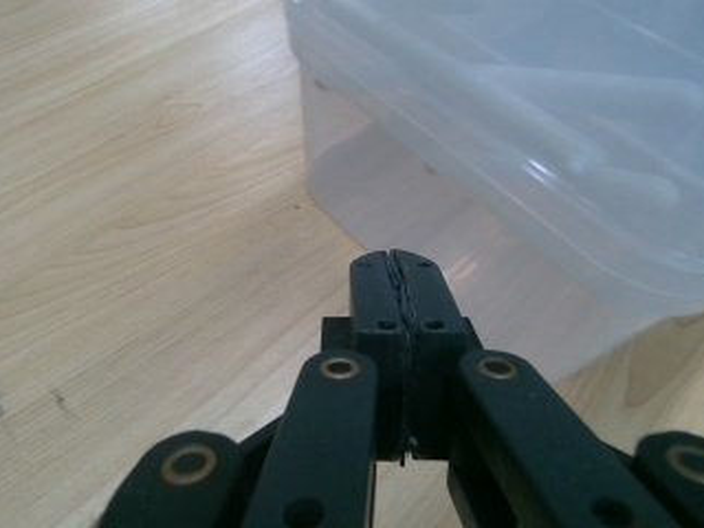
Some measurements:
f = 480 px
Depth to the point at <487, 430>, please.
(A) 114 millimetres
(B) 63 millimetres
B
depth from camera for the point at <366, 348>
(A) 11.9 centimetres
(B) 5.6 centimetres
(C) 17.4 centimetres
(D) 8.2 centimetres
D
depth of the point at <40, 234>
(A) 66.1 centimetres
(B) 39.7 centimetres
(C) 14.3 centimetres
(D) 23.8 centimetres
D
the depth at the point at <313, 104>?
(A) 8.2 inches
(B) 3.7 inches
A
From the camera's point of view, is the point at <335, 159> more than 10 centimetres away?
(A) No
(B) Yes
B
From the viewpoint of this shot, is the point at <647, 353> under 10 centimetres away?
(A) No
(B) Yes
A
